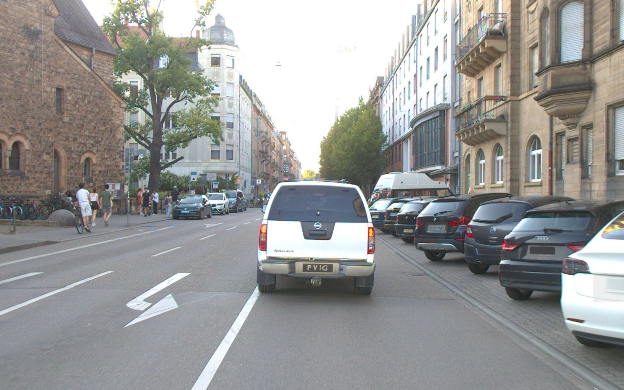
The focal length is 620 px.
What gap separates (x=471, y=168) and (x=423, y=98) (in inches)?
801

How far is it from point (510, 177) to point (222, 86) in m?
52.2

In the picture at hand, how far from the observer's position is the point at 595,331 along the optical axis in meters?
5.61

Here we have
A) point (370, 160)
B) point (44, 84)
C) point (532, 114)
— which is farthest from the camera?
point (370, 160)

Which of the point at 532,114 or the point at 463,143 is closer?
the point at 532,114

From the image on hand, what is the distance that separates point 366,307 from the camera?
8891 millimetres

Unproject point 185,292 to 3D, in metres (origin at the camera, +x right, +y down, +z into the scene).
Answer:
(-1.98, 1.46, 9.73)

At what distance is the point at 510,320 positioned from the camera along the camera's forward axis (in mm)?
7802

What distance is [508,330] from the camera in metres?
7.37

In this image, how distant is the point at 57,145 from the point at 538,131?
26.0 meters

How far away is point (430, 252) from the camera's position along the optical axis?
15.2 metres

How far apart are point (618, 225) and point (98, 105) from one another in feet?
120

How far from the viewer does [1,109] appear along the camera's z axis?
31017 mm

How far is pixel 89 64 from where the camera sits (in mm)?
42047

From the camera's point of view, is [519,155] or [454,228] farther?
[519,155]

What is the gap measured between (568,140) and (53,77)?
26517mm

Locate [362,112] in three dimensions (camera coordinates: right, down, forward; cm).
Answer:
(575, -885, 6970)

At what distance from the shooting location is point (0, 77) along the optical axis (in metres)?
31.1

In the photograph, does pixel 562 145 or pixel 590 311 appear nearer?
pixel 590 311

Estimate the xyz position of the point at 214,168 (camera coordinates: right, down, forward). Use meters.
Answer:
(-11.73, -3.04, 74.62)

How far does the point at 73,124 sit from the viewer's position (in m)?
36.6

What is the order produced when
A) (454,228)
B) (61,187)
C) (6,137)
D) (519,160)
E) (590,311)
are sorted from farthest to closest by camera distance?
(61,187), (6,137), (519,160), (454,228), (590,311)

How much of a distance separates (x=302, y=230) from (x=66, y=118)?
31225mm
